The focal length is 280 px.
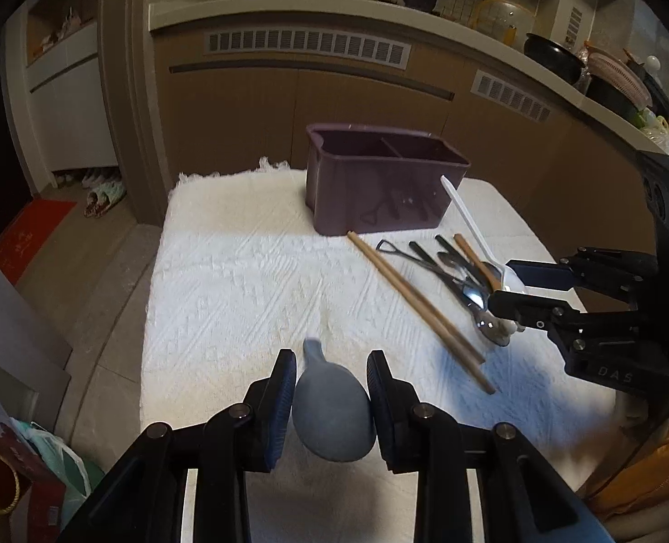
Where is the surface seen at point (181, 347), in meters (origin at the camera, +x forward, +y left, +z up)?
(0.212, 0.134, -0.065)

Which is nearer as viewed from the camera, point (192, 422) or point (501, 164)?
point (192, 422)

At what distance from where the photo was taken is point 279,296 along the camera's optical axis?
0.859 feet

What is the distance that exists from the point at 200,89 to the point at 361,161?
0.784 metres

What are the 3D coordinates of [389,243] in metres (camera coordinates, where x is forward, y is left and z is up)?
(0.331, -0.066, 0.034)

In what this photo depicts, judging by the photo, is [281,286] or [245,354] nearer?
[245,354]

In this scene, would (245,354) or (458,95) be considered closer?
(245,354)

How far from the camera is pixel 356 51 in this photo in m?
0.579

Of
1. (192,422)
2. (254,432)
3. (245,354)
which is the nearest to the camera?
(254,432)

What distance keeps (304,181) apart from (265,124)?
538mm

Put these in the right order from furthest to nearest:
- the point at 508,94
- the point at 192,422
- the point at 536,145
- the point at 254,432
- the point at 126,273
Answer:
the point at 126,273 → the point at 536,145 → the point at 508,94 → the point at 192,422 → the point at 254,432

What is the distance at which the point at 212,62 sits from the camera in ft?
2.011

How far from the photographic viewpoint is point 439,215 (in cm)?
34.8

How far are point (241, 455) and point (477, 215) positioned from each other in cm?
45.9

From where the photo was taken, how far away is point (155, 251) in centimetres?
91.0

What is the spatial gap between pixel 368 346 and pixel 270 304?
0.097m

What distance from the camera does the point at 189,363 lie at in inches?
8.04

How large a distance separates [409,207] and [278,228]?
0.157m

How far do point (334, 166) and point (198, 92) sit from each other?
0.780 m

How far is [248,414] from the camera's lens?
7.3cm

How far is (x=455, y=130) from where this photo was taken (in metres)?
0.704

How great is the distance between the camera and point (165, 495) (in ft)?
0.137

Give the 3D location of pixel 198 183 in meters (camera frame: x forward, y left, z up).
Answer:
(0.364, 0.198, 0.131)
